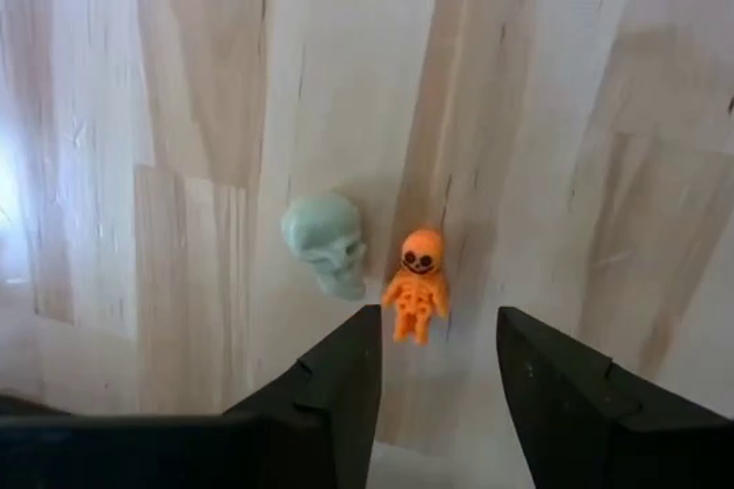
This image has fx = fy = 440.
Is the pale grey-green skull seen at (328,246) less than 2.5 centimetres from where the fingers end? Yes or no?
No
